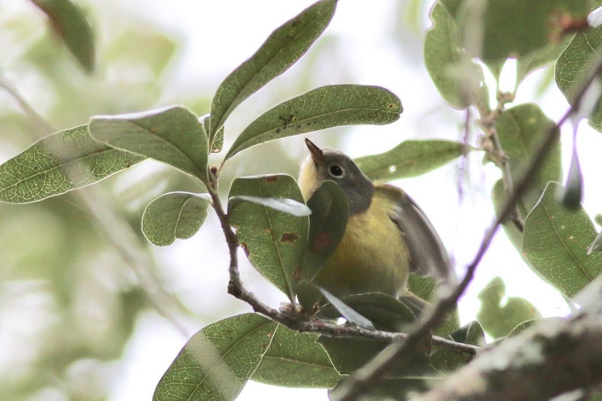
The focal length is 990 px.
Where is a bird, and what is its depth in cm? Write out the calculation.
Position in the image: (372, 232)
Edges: (305, 139), (409, 292)
Apparent span = √((409 − 305)² + (292 − 139)²) = 185 px
Actual span ≈ 8.4 cm
Depth = focal length × actual span / apparent span = 990 × 8.4 / 185 = 45.0 cm
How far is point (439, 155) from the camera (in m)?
0.427
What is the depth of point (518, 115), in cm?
42.7
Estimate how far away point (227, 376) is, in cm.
34.6
